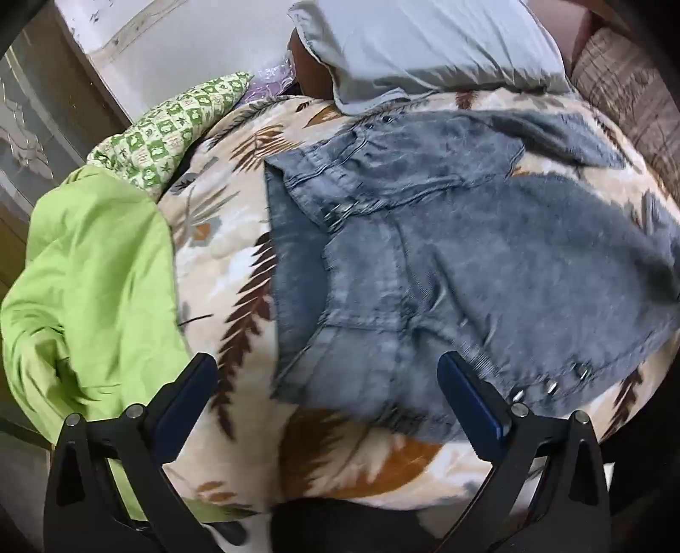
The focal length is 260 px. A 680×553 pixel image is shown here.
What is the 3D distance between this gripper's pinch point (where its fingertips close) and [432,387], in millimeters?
85

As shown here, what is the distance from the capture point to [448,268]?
0.619ft

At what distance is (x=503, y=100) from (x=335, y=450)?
0.557 metres

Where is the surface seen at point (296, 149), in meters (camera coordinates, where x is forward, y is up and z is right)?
(0.347, 0.187, -0.046)

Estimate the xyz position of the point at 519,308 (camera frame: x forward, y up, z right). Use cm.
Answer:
(15.6, -2.2, 14.3)

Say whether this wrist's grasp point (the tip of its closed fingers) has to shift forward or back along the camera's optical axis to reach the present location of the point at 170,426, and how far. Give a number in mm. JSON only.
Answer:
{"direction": "back", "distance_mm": 68}

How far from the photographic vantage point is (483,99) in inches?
12.42

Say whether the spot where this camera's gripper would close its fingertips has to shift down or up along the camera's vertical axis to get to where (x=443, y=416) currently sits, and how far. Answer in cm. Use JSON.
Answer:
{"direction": "down", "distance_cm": 5.8}

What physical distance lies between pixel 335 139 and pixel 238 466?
0.408 metres

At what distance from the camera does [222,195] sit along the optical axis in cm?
37.6

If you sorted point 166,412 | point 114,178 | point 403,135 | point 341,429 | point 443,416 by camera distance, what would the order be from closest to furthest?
point 166,412, point 443,416, point 341,429, point 403,135, point 114,178

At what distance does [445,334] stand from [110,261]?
0.365 metres

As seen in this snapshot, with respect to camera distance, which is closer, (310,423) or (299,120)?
(310,423)

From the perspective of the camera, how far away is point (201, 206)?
0.381 metres

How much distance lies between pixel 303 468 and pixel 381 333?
0.434ft

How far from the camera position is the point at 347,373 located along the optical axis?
167 millimetres

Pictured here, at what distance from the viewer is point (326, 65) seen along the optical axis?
1.288 feet

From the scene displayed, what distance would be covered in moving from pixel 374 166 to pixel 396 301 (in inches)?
6.61

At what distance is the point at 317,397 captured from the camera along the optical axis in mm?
156

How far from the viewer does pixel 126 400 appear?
0.227 metres

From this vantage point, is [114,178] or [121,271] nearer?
[121,271]

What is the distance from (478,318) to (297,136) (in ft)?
1.289

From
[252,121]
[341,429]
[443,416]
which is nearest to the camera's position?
[443,416]

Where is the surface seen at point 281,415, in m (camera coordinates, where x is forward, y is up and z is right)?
(0.197, -0.115, -0.039)

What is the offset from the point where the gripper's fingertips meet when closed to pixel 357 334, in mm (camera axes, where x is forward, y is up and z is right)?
(56, -5, 22)

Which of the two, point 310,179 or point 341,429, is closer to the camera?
point 341,429

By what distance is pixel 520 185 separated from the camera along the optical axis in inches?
8.03
